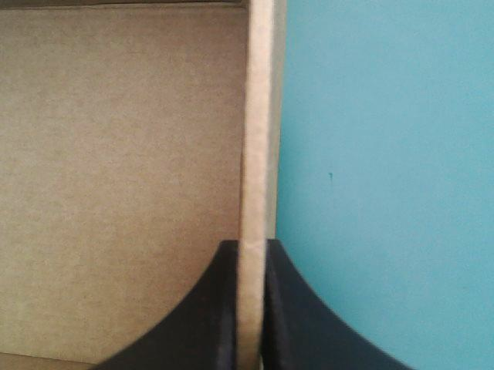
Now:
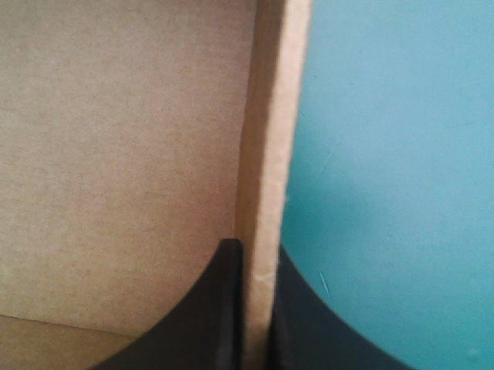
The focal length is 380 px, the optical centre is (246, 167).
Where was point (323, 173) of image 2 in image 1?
hidden
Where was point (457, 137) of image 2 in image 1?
hidden
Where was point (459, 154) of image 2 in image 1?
hidden
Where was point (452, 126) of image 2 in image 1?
hidden
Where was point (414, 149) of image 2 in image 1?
hidden
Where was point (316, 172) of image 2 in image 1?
hidden
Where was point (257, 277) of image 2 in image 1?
moved
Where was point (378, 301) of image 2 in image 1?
out of view
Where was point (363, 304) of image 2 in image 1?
out of view
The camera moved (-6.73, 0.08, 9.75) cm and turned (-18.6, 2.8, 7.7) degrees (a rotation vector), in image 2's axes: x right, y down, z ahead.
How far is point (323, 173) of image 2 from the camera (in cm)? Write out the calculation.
In image 1: hidden, so can't triangulate
Depth by eye ~ 16.9 cm
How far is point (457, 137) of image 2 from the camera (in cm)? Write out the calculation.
In image 1: hidden, so can't triangulate
Depth by eye ~ 16.3 cm
